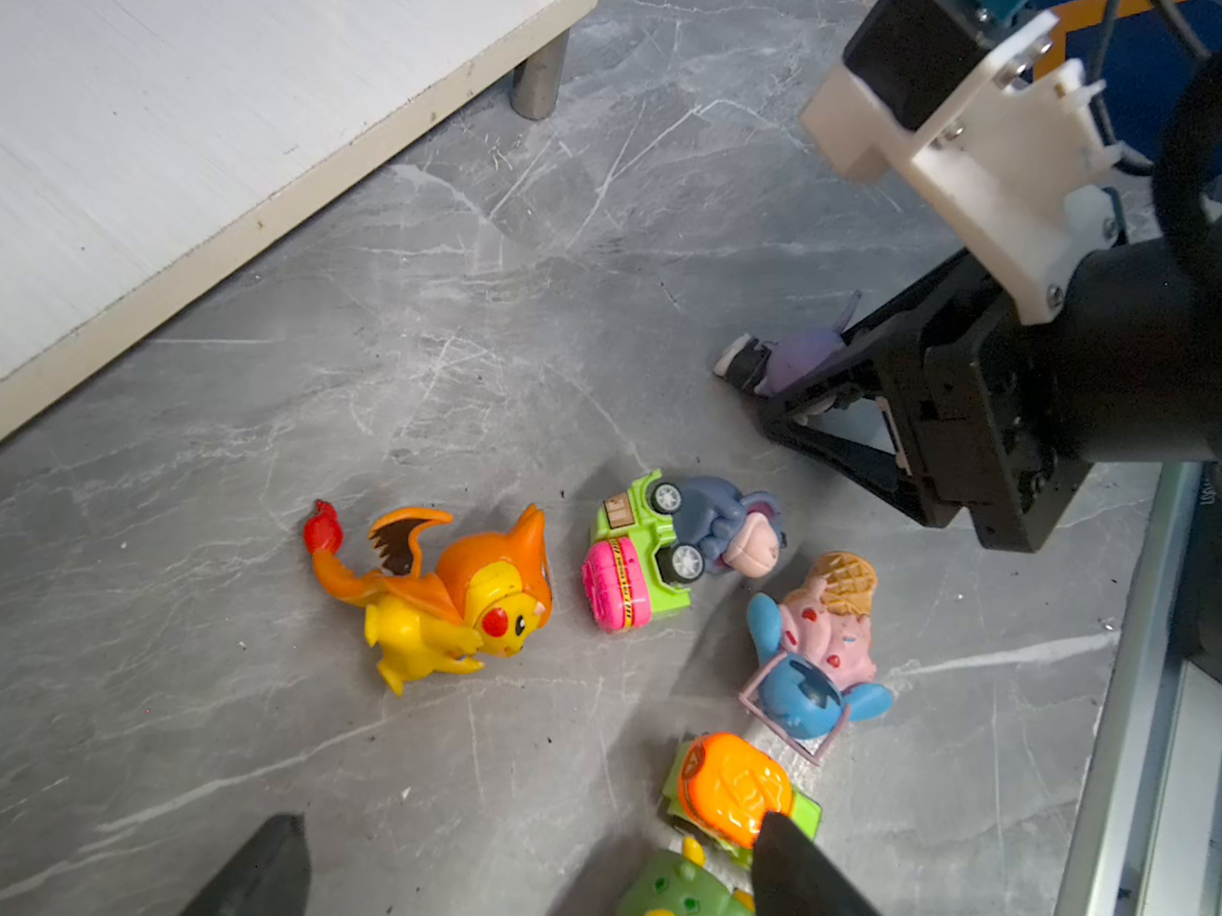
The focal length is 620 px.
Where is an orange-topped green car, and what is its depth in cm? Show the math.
Pixel: (729, 784)
Edges: (713, 839), (772, 758)
Size in the image = √((772 − 713)² + (839 − 758)²) = 100 px
Real size ≈ 2.8 cm
Depth = focal length × real size / size in the image = 620 × 2.8 / 100 = 17.4 cm
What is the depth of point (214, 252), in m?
0.191
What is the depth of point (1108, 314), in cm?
16.2
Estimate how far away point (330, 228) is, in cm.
27.8
